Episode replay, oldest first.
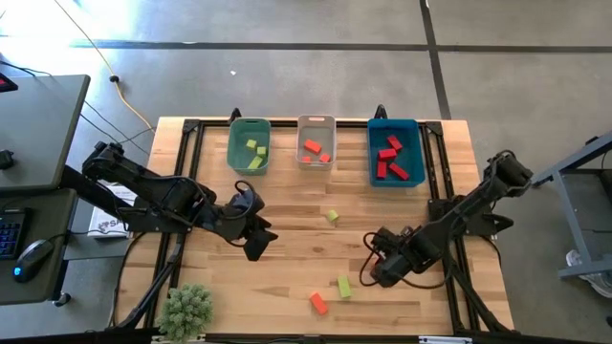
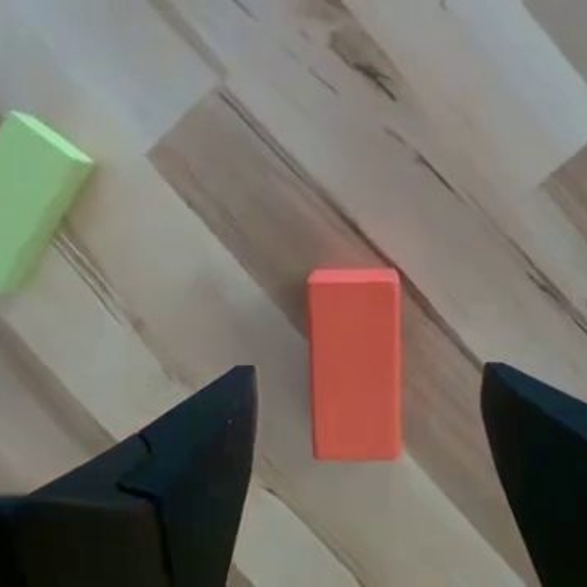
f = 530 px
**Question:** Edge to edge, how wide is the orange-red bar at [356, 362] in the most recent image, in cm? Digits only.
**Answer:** 2.9

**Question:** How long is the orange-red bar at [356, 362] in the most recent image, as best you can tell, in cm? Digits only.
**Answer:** 6.4

